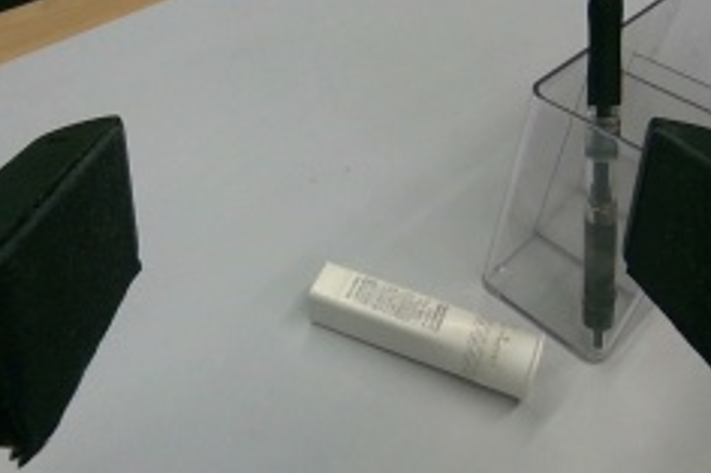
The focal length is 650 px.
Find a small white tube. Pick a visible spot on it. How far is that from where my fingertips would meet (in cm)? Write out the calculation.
Where the fingertips would meet: at (393, 221), depth ≈ 11.2 cm
Small white tube: at (393, 317), depth ≈ 24.4 cm
Ahead = object depth - fingertip depth = 24.4 - 11.2 = 13.2 cm
Right of the fingertips ≈ 1.3 cm
Down from the fingertips ≈ 4.4 cm
Straight-line distance = √(ahead² + right² + down²) = √(13.2² + 1.3² + 4.4²) = 14.0 cm
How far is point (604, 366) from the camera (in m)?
0.255
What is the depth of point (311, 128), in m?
0.361
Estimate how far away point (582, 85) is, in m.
0.236
